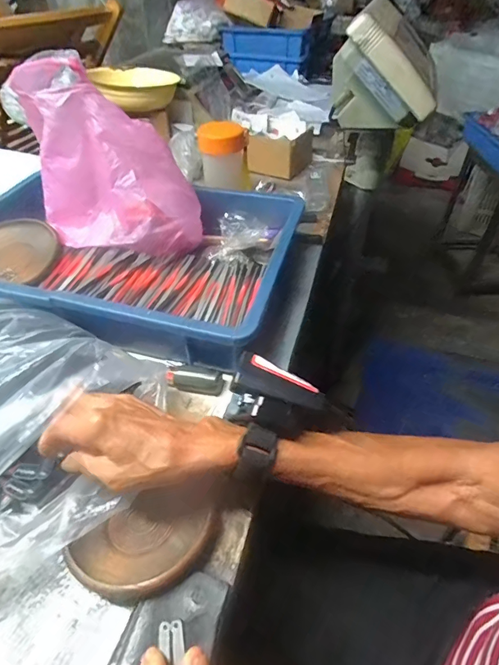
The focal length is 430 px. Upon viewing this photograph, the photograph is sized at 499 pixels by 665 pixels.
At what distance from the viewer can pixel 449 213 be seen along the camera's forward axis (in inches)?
90.18

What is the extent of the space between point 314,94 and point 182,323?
115.2cm

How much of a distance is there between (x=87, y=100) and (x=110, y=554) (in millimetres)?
455

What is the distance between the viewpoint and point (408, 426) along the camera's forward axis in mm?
1132

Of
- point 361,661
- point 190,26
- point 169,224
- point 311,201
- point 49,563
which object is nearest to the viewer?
point 49,563

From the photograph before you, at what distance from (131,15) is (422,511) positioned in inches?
62.11

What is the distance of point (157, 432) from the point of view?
0.979 ft

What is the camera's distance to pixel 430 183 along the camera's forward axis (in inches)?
86.66

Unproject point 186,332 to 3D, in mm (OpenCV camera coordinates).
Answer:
(-61, 0, 417)

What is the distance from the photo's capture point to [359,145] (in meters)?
0.751

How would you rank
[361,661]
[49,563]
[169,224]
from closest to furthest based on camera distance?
[49,563] → [361,661] → [169,224]

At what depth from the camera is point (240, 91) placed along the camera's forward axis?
1221mm

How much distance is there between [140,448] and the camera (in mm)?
292

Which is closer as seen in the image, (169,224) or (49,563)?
(49,563)

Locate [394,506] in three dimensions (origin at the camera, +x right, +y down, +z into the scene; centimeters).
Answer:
(10.6, 12.8, 31.3)

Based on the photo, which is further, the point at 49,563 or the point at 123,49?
the point at 123,49

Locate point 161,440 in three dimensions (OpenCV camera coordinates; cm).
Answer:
(-6.1, 7.5, 29.5)

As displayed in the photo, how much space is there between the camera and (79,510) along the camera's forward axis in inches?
12.67

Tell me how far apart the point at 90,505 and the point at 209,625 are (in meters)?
0.119

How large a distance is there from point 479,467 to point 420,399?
88.8cm

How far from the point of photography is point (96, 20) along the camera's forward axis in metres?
1.106

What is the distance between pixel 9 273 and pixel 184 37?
1250 millimetres

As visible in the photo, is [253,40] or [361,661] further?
[253,40]
